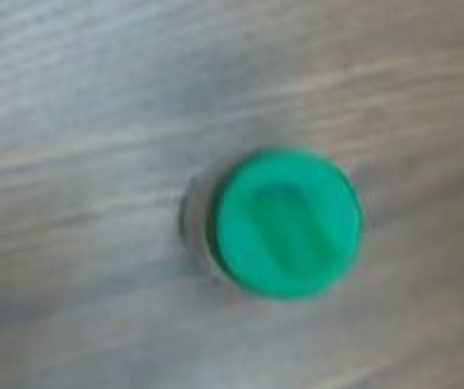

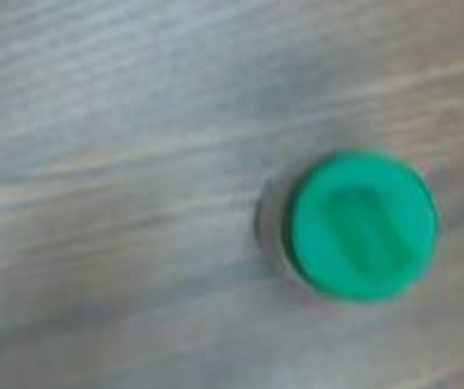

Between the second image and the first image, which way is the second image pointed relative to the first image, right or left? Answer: Left.
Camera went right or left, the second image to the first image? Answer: Right.
